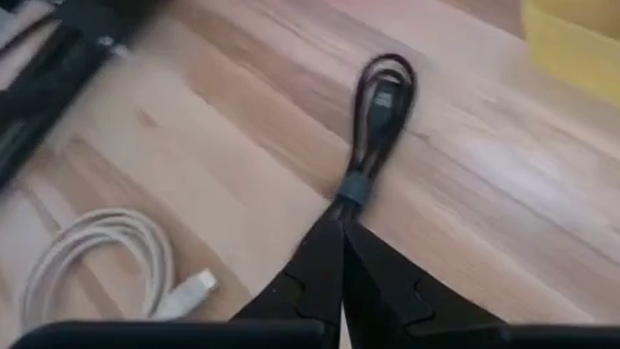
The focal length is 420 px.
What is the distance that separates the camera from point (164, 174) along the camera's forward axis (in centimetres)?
36.7

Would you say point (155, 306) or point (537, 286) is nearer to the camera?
point (537, 286)

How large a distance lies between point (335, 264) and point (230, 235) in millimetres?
264

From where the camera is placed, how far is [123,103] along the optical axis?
407 millimetres

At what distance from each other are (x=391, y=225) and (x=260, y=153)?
120mm

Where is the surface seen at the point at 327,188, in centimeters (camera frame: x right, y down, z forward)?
(1.3, 1.0, 31.4)

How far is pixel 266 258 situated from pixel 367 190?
9.3cm

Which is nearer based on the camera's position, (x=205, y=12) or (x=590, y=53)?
(x=590, y=53)

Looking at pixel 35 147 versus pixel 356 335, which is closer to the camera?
pixel 356 335

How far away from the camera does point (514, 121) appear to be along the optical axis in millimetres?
282

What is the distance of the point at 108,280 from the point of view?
14.06 inches

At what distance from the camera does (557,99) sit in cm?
27.6

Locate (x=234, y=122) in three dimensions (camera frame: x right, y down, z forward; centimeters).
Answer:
(-6.5, -4.4, 35.8)

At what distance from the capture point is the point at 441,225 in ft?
0.922

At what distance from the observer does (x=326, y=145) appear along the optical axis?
0.324 metres

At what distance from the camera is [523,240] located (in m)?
0.263

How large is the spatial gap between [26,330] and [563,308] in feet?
1.367
